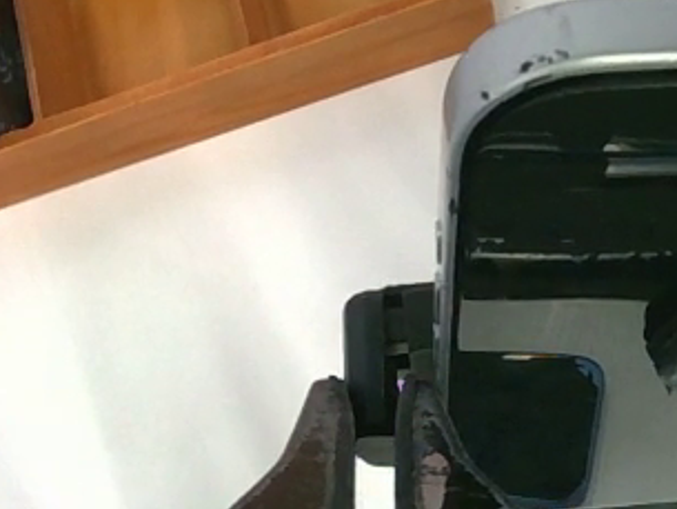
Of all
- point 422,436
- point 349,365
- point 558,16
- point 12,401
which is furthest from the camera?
point 12,401

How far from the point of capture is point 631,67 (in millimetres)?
78

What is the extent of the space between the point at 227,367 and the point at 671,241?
28.4cm

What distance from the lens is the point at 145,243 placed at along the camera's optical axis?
399 millimetres

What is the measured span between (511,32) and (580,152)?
0.017 meters

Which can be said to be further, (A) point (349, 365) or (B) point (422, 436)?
(A) point (349, 365)

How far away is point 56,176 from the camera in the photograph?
0.401 m

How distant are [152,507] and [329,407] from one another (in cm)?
26.8

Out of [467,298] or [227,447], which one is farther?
[227,447]

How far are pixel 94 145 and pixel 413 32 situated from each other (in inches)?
5.19

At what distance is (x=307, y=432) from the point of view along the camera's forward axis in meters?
0.120

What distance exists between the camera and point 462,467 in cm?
10.4

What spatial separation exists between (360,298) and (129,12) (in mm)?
311

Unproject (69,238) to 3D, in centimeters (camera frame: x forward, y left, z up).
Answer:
(40.8, 11.1, 0.6)

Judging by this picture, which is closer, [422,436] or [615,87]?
[615,87]

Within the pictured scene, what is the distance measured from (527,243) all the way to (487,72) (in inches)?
1.29

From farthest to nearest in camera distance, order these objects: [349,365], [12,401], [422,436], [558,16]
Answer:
[12,401]
[349,365]
[422,436]
[558,16]

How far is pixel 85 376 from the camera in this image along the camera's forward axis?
0.393m

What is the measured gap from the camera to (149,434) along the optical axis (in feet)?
1.250

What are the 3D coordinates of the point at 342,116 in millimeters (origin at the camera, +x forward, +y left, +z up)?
(390, -3, 55)

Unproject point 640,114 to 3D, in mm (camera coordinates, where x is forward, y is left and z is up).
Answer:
(86, -27, 13)

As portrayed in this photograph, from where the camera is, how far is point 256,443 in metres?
0.370

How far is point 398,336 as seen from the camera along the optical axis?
0.462 ft
